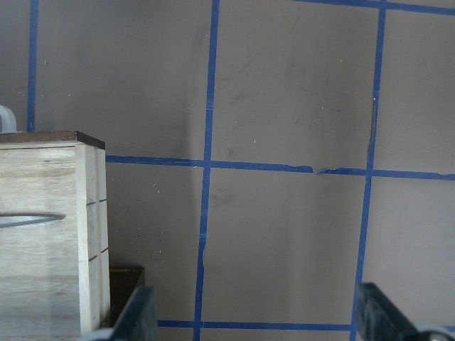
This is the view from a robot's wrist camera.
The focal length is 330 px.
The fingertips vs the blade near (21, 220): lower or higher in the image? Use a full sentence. The fingertips are lower in the image.
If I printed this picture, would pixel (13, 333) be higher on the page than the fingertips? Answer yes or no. No.
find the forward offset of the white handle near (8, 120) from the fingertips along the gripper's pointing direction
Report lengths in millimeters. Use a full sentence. The white handle near (8, 120) lies ahead of the gripper tips, along the gripper axis, by 163 mm.
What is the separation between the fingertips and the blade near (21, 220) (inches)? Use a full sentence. From the fingertips, the distance to the blade near (21, 220) comes to 11 in.
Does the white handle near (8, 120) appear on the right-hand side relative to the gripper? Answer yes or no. No.
